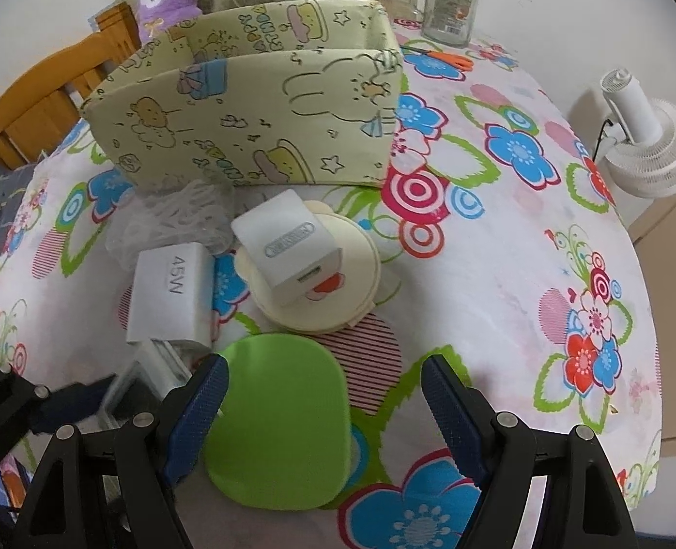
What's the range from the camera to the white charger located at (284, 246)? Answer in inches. 5.4 in.
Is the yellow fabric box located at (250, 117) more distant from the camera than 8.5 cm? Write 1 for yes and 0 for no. 1
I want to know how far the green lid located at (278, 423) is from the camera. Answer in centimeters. 12.7 cm.
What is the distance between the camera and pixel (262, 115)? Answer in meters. 0.138 m.
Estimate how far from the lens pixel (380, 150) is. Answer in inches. 6.3 in.
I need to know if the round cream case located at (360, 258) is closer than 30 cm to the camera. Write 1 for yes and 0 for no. 1
